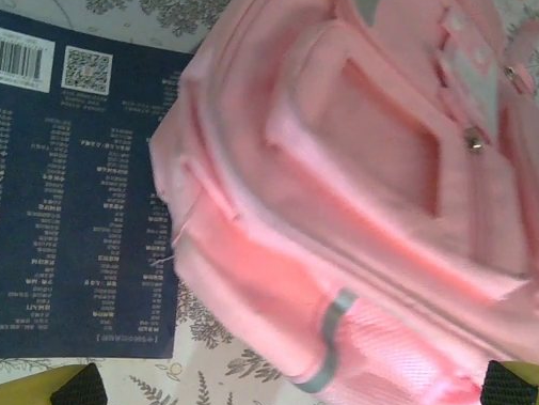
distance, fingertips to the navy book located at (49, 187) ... 19.6 cm
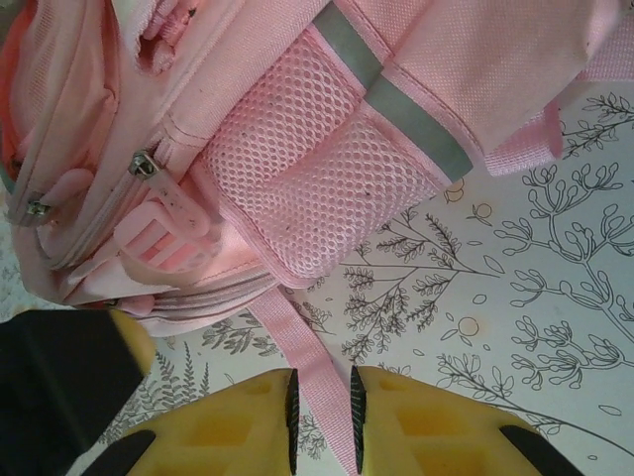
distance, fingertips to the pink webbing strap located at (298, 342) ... 14.0 cm
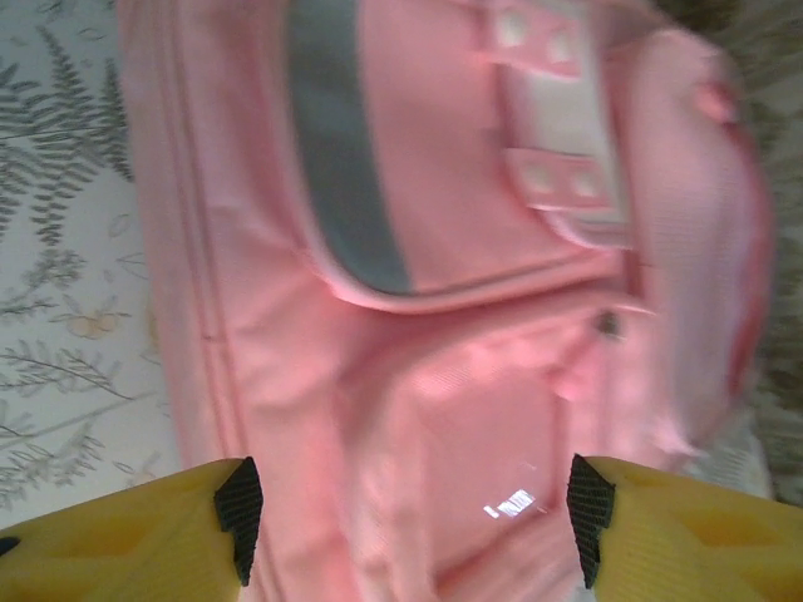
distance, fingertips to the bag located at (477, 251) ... 9.5 cm
